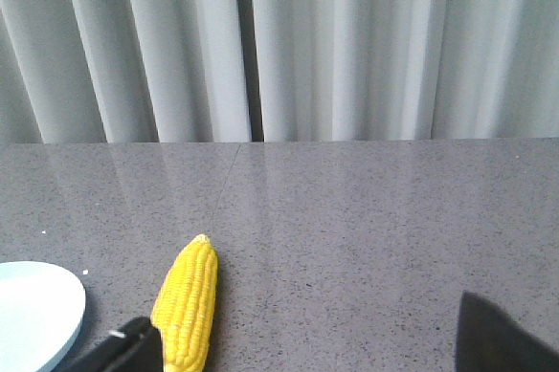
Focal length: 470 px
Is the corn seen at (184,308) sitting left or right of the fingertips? left
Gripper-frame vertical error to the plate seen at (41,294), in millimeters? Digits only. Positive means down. 155
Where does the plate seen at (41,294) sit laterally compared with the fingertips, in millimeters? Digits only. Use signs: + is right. -254
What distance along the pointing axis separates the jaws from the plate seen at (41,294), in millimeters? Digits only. 299
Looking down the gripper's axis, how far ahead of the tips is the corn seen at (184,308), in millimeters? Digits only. 227
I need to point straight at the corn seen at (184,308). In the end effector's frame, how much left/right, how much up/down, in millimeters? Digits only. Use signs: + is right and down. -99, 127
